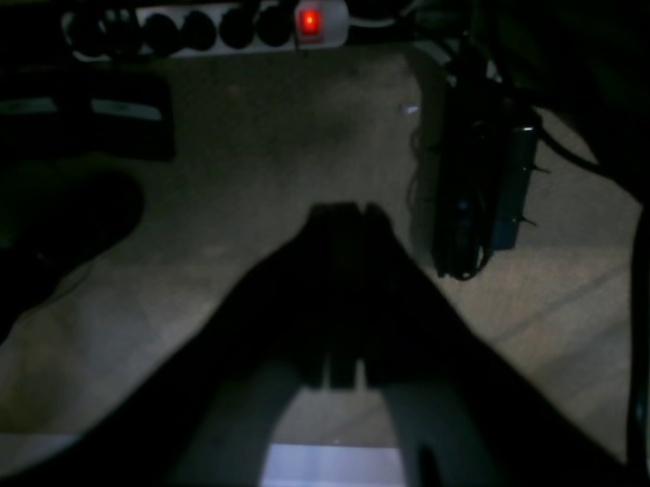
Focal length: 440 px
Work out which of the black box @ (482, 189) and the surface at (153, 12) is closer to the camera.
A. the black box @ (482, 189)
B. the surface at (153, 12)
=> B. the surface at (153, 12)
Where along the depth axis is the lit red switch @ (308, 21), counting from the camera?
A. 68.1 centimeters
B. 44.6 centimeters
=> B. 44.6 centimeters
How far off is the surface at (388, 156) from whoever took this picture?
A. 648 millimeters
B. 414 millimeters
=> A. 648 millimeters
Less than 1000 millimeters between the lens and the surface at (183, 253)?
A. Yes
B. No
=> A. Yes
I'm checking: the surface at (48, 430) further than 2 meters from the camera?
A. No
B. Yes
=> A. No
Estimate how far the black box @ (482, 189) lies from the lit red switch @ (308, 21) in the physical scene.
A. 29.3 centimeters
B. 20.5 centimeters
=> A. 29.3 centimeters
